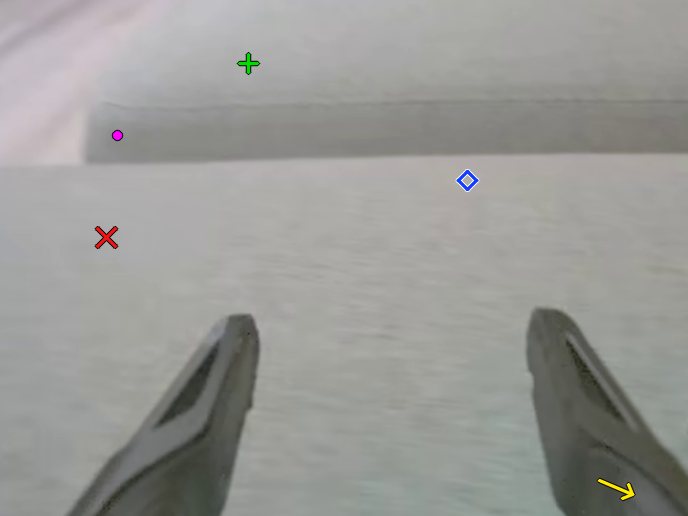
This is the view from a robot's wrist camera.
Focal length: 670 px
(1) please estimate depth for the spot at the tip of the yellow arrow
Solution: 0.071 meters
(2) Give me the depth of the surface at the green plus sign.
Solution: 0.504 meters
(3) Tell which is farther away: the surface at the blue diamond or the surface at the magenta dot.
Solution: the surface at the magenta dot
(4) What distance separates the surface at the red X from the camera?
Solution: 0.272 meters
